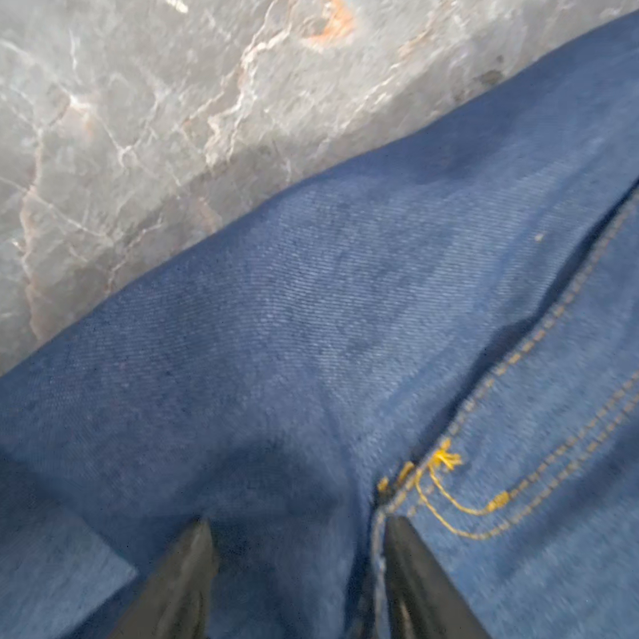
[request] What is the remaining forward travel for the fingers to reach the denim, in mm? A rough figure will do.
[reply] 52
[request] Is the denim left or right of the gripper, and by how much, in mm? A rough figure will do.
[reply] 73 right
